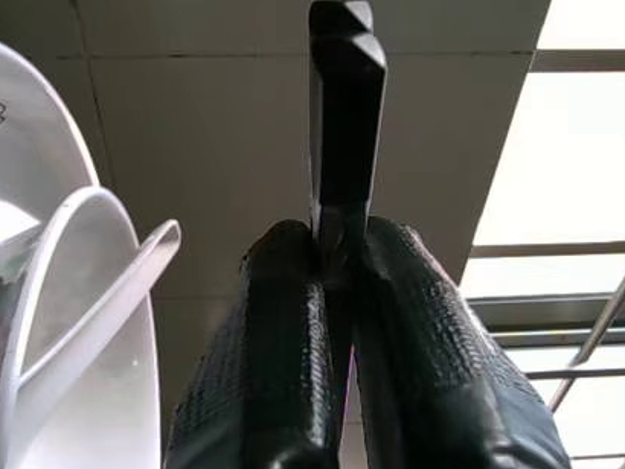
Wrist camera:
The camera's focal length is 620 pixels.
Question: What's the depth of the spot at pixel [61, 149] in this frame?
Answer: 21.3 cm

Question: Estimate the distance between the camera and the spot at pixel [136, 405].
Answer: 24.5 cm

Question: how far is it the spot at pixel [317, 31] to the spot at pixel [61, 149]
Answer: 16.1 cm

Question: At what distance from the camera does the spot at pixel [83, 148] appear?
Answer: 22.0 cm

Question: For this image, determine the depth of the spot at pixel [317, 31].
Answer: 7.9 cm

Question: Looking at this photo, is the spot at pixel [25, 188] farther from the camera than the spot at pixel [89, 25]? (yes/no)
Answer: no

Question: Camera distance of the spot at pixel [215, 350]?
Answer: 7.2 cm

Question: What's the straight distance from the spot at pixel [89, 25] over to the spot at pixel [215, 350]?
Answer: 29.3 cm

